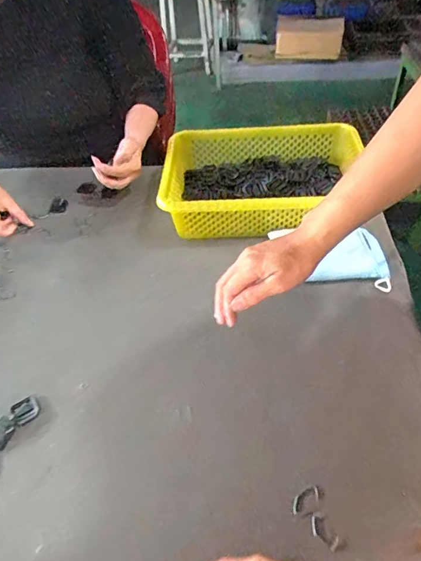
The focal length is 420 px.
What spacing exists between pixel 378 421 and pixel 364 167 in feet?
0.924

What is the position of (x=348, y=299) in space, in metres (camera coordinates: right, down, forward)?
(0.201, 0.028, 0.618)

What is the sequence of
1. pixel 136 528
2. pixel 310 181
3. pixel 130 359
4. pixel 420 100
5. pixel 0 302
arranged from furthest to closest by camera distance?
pixel 310 181 > pixel 0 302 > pixel 130 359 > pixel 136 528 > pixel 420 100

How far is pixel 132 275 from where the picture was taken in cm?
69.3

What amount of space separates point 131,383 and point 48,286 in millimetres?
241

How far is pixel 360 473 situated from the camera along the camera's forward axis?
1.458 feet

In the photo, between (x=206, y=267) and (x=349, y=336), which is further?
(x=206, y=267)

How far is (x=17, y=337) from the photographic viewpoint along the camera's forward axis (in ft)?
1.994

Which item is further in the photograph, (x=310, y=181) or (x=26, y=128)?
(x=26, y=128)

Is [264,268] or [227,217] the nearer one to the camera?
[264,268]

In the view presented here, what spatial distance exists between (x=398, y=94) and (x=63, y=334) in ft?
5.919

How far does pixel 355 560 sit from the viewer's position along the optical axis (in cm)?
38.8

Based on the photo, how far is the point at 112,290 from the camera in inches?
26.60

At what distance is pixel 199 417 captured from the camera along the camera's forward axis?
51.1 cm

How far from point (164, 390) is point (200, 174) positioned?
0.482 m

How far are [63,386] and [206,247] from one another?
32.5 cm

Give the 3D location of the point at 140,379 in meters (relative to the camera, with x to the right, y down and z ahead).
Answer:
(-0.091, 0.127, 0.549)

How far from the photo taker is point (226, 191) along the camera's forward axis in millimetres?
790

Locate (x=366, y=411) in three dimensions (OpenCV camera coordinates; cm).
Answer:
(18.1, 15.2, 49.4)

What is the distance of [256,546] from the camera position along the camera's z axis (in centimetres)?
40.7

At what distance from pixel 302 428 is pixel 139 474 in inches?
7.52

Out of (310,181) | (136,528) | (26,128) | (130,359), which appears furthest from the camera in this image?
(26,128)

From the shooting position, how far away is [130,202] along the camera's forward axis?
2.748 feet
